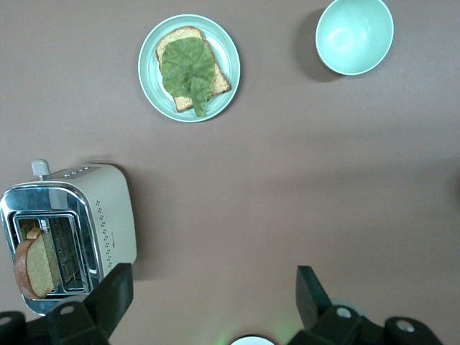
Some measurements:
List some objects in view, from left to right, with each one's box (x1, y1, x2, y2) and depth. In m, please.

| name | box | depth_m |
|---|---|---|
| silver toaster | [0, 160, 137, 315] | 0.447 |
| bread slice | [14, 228, 60, 299] | 0.444 |
| light turquoise plate | [138, 14, 241, 122] | 0.540 |
| bread slice | [155, 26, 231, 112] | 0.541 |
| green lettuce leaf | [161, 37, 215, 117] | 0.531 |
| turquoise bowl | [316, 0, 394, 75] | 0.525 |

